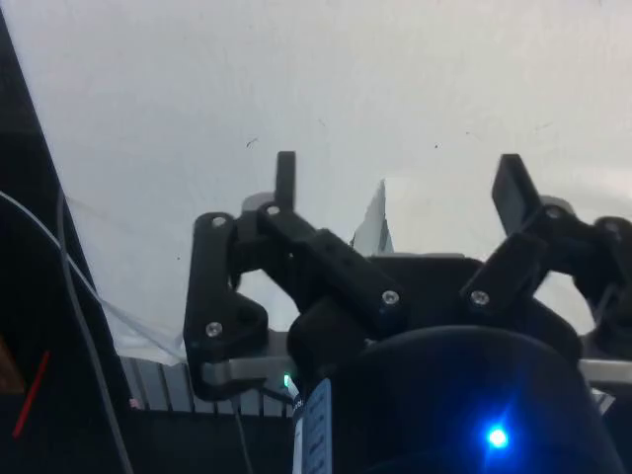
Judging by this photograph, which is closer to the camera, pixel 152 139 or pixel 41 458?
pixel 152 139

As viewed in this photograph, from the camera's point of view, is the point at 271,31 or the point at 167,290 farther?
the point at 167,290

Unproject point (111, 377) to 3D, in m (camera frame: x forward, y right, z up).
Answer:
(0.990, -0.339, -0.213)

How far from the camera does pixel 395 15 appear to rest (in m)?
0.539

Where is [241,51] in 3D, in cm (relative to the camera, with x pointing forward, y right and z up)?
(57.0, -7.2, 18.5)

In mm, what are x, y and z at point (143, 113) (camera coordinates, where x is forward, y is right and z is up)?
(622, -180, 139)

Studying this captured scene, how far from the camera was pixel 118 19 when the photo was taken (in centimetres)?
55.2

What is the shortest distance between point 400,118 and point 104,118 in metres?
0.307

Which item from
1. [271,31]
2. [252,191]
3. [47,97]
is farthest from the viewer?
[252,191]

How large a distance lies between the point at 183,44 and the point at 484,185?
349 millimetres

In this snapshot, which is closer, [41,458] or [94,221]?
[94,221]

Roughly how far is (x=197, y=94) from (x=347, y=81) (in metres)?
0.150

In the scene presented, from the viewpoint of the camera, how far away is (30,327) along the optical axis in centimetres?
108.7

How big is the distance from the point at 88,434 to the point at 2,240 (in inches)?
14.20

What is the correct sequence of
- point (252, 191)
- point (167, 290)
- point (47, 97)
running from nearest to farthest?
point (47, 97) → point (252, 191) → point (167, 290)

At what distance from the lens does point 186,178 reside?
0.682 meters

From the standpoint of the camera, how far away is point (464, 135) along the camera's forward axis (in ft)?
2.056

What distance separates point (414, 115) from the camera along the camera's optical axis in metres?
0.612

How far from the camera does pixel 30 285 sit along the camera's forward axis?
3.323 ft

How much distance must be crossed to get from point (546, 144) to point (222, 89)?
1.110 feet

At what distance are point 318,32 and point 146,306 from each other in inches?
18.78

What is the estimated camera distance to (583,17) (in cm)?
53.5

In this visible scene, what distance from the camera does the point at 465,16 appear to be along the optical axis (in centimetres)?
53.8
